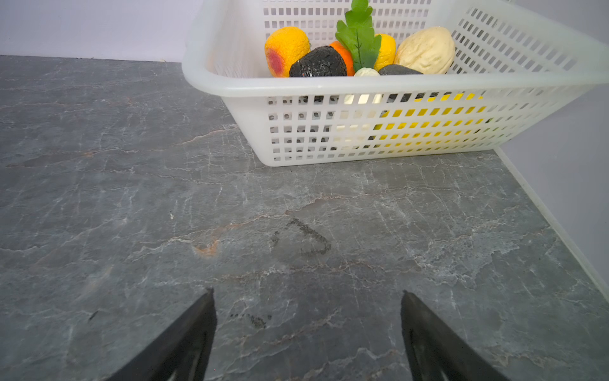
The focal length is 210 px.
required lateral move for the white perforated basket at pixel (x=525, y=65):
right
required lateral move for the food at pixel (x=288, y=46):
left
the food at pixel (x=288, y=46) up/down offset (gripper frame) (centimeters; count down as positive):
-11.0
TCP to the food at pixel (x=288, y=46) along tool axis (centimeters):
24.8
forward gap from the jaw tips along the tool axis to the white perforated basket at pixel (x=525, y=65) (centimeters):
20.3
